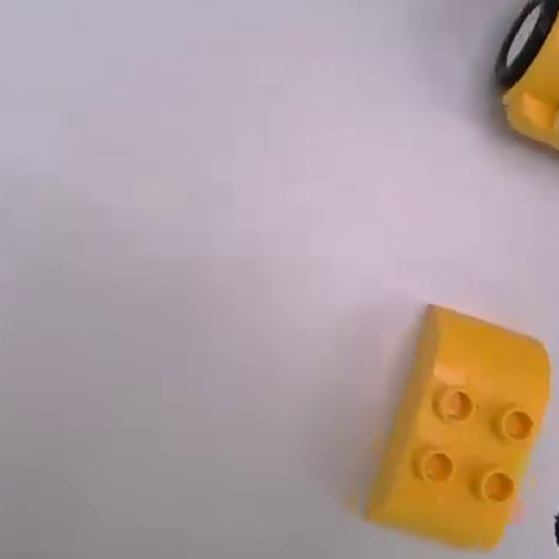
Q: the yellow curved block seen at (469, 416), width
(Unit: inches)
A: 1.3 in
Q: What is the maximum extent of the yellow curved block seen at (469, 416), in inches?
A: 2.3 in
